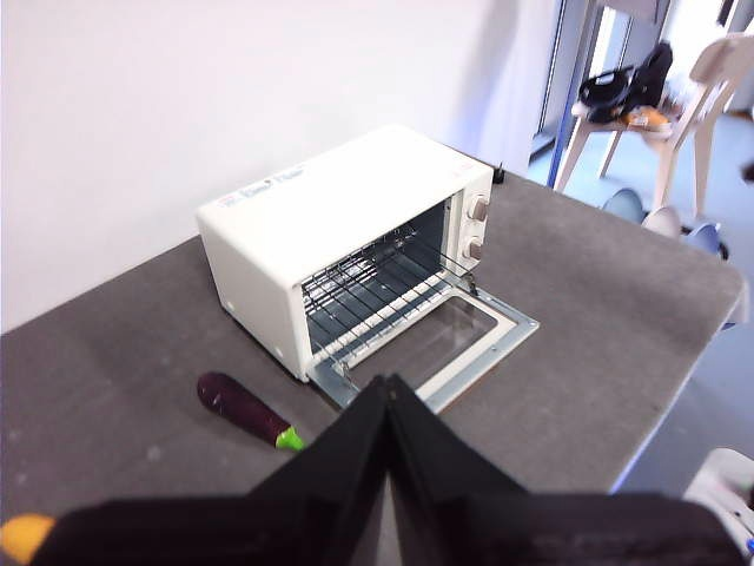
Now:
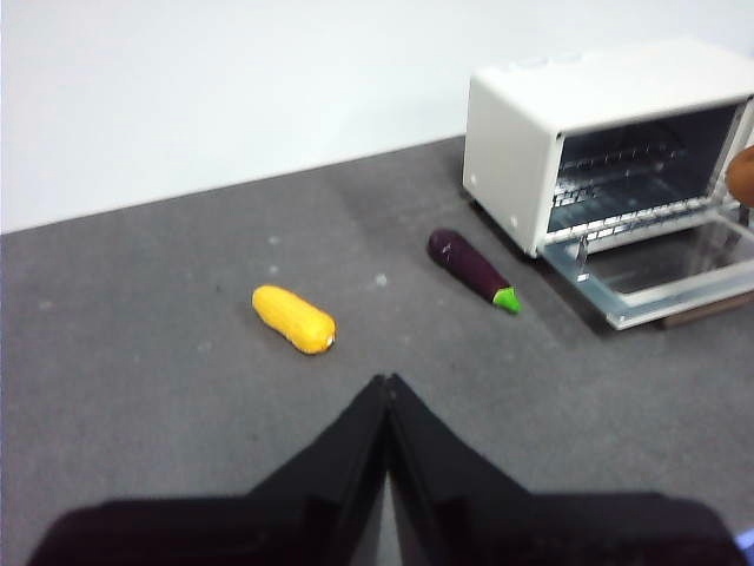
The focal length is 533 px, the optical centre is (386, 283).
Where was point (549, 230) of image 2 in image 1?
[314, 350]
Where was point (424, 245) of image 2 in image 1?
[195, 391]
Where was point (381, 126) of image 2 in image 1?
[118, 247]
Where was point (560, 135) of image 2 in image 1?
[295, 285]
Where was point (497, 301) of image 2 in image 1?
[281, 445]
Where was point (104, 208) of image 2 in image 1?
out of view
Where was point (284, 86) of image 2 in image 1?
out of view
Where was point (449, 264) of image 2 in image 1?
[224, 415]
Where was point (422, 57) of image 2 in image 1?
[143, 170]
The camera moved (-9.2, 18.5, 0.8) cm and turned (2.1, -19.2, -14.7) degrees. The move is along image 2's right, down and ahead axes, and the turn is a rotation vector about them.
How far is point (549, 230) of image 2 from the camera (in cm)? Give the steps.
Match in image 1: (314, 350)
Lens distortion: small
Without the rotation = (314, 350) rotated by (-2.1, 19.2, 14.7) degrees = (475, 373)
Parallax in y = 373 - 230 = 143 px
Pixels from centre = 373 - 283 = 90 px
Depth = (focal length · move down - pixels from centre · move ahead) / parallax = (533 · 18.5 - 90 · 0.8) / 143 = (9860.5 - 72) / 143 = 9788.5 / 143 = 68.5 cm
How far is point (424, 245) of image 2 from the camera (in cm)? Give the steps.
Match in image 1: (195, 391)
Lens distortion: small
Without the rotation = (195, 391) rotated by (-2.1, 19.2, 14.7) degrees = (357, 377)
Parallax in y = 377 - 245 = 132 px
Pixels from centre = 377 - 283 = 94 px
Depth = (focal length · move down - pixels from centre · move ahead) / parallax = (533 · 18.5 - 94 · 0.8) / 132 = (9860.5 - 75.2) / 132 = 9785.3 / 132 = 74.1 cm
